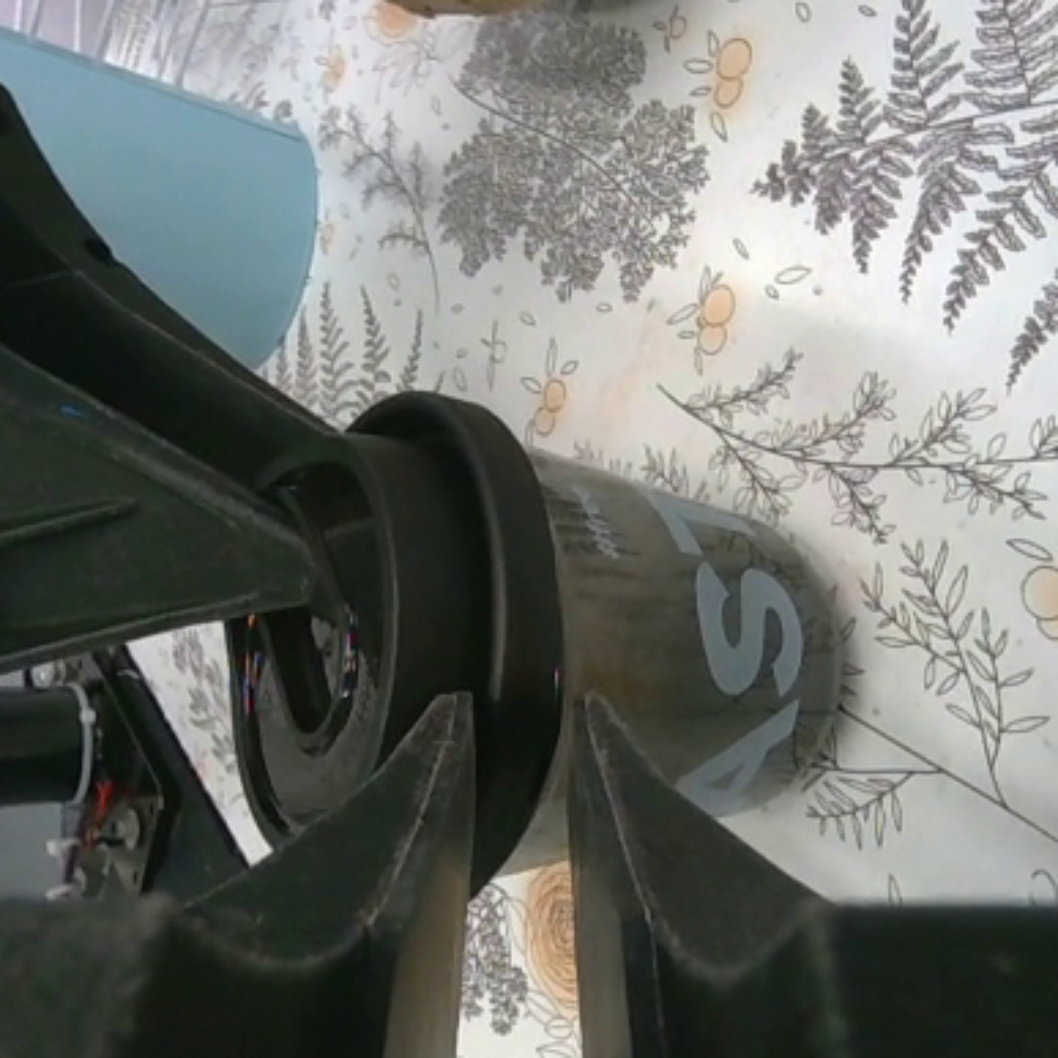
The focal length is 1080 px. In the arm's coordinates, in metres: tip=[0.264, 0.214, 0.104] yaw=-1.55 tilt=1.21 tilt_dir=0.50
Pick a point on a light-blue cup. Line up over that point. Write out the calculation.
Light-blue cup: pixel (195, 187)
Going straight down, the gripper lands at: (536, 718)
Gap right in the image ≈ -0.257 m
Gap up in the image ≈ 0.191 m
Image right, in the arm's axes = (cos(yaw), sin(yaw)) = (cos(-1.55), sin(-1.55)) = (0.021, -1.000)
Image up, in the arm's axes = (-sin(yaw), cos(yaw)) = (1.000, 0.021)
Move = gap right * image right + gap up * image up = -0.257 * (0.021, -1.000) + 0.191 * (1.000, 0.021) = (0.186, 0.261) m
New position = tip + move = (0.264, 0.214) + (0.186, 0.261) = (0.450, 0.475) m
Length of the move = sqrt(0.186^2 + 0.261^2) = 0.320 m
Lined up before moving (within 0.02 m)? 0.320 >= 0.02, so no
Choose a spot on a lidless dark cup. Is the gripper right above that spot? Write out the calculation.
Lidless dark cup: pixel (523, 580)
Going straight down, the gripper lands at: (536, 718)
Gap right in the image ≈ -0.003 m
Gap up in the image ≈ 0.019 m
Image right, in the arm's axes = (cos(yaw), sin(yaw)) = (cos(-1.55), sin(-1.55)) = (0.021, -1.000)
Image up, in the arm's axes = (-sin(yaw), cos(yaw)) = (1.000, 0.021)
Move = gap right * image right + gap up * image up = -0.003 * (0.021, -1.000) + 0.019 * (1.000, 0.021) = (0.019, 0.003) m
New position = tip + move = (0.264, 0.214) + (0.019, 0.003) = (0.283, 0.217) m
Length of the move = sqrt(0.019^2 + 0.003^2) = 0.019 m
Lined up (within 0.02 m)? 0.019 < 0.02, so yes
